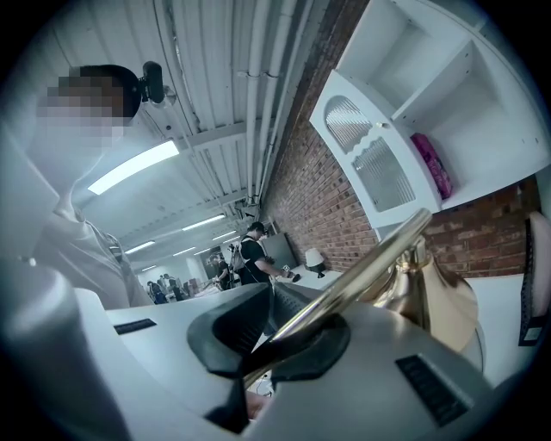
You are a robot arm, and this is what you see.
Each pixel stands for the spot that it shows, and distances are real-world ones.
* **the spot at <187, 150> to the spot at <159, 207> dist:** 1.98 m
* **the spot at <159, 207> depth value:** 2.40 m
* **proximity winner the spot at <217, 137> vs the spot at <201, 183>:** the spot at <217, 137>
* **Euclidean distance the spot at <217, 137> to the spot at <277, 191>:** 1.40 m
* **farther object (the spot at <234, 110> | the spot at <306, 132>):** the spot at <234, 110>
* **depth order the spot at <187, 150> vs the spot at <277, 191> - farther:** the spot at <277, 191>
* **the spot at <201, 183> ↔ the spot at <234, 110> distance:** 1.59 m
